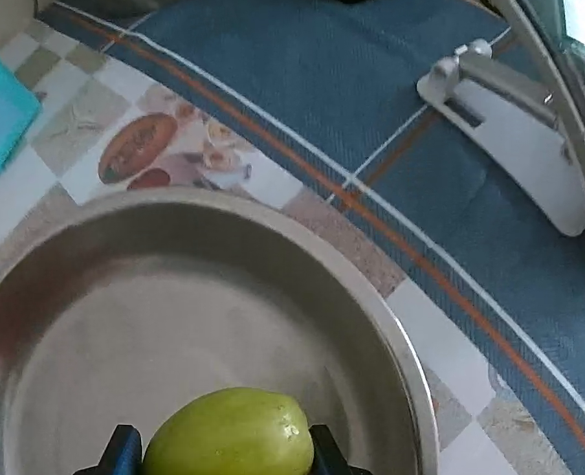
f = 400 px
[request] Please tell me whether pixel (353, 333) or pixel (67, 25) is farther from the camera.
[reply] Pixel (67, 25).
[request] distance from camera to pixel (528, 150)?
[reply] ~18.0 cm.
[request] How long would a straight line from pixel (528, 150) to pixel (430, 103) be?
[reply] ~5.7 cm.
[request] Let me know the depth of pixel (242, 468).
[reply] ~8.4 cm.
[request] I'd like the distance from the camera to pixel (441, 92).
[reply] ~19.8 cm.
